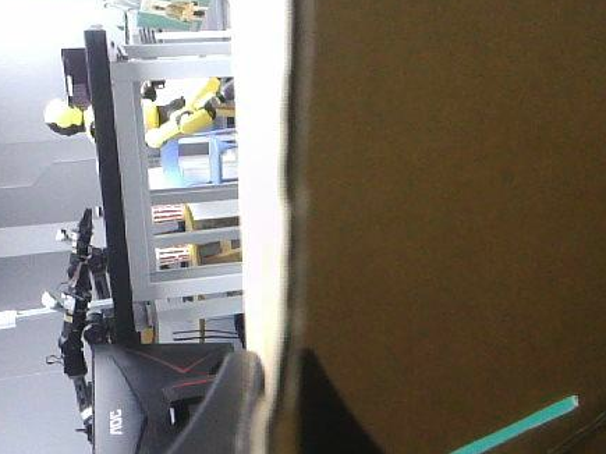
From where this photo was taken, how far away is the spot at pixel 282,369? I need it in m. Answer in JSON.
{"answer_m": 0.11}
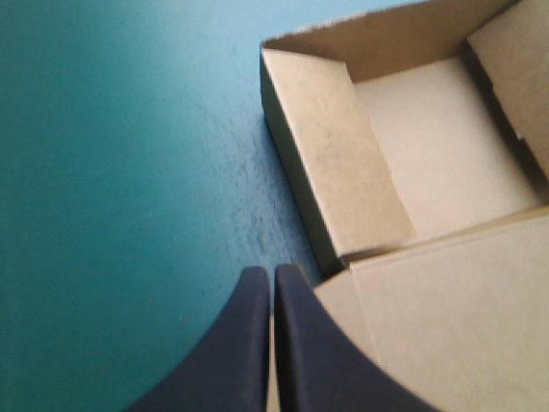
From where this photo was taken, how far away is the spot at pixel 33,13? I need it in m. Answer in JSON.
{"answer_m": 0.51}
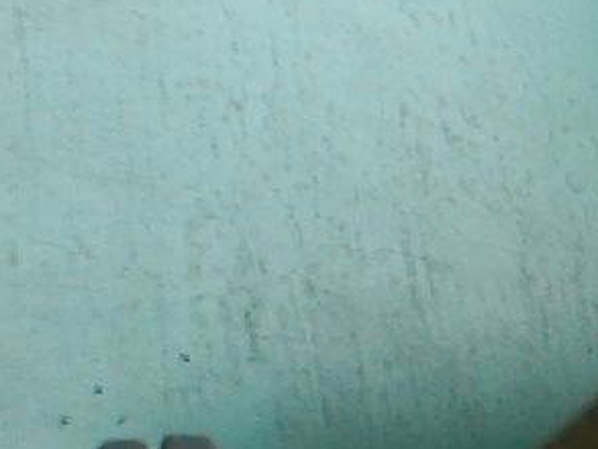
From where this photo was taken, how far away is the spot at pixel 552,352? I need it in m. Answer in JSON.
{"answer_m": 0.38}
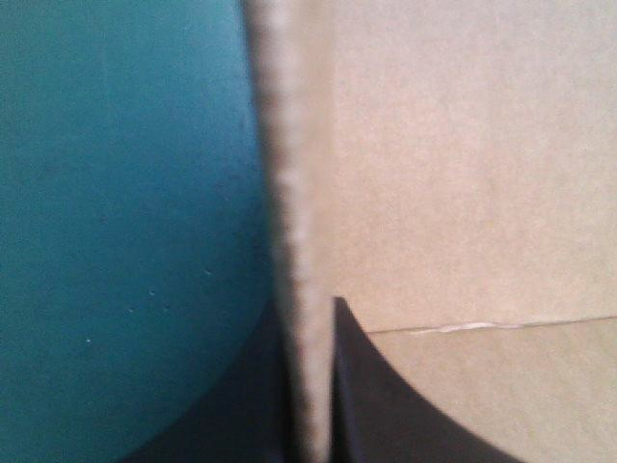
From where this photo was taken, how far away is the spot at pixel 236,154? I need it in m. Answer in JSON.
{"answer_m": 0.22}
